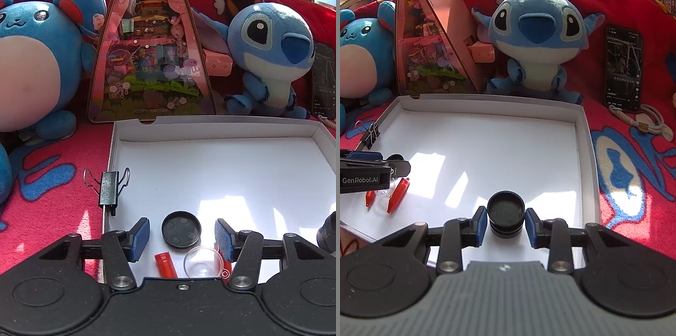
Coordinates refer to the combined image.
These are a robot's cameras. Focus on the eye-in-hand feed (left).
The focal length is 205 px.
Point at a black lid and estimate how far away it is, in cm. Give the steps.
Pixel: (181, 233)
Edge pixels: (161, 230), (201, 230)
Apparent size = 201 - 161 = 40 px
Physical size ≈ 3.4 cm
Depth = focal length · physical size / apparent size = 205 · 3.4 / 40 = 17.4 cm
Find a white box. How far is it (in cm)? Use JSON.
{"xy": [239, 129], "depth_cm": 24.9}
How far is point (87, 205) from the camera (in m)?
0.182
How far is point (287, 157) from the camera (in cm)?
24.6
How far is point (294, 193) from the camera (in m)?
0.211
